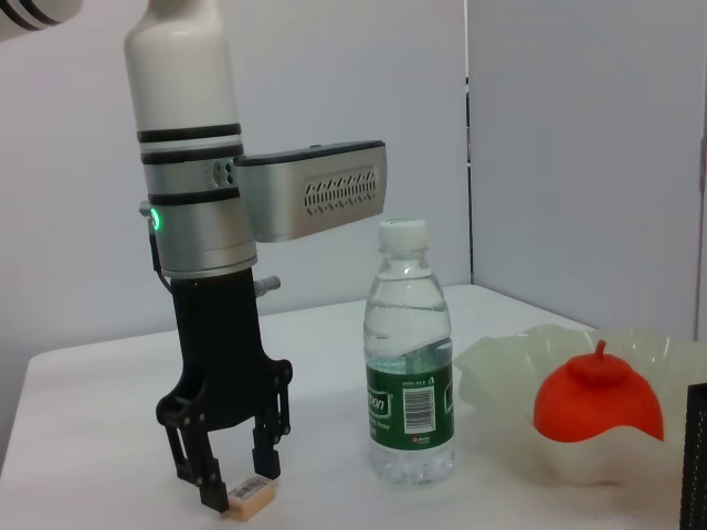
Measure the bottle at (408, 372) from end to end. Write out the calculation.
True size ≈ 17.9 cm
Edge pixels: (403, 220), (413, 484)
Size in pixels = sqrt((413 - 403)^2 + (484 - 220)^2) = 264 px
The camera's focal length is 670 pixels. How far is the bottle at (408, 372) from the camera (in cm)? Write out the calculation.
Depth = focal length * true size / size in pixels = 670 * 17.9 / 264 = 45.4 cm
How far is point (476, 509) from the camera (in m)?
0.426
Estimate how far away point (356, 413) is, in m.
0.577
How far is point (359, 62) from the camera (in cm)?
88.2
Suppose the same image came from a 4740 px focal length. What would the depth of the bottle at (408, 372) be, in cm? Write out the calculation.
Depth = focal length * true size / size in pixels = 4740 * 17.9 / 264 = 321.4 cm
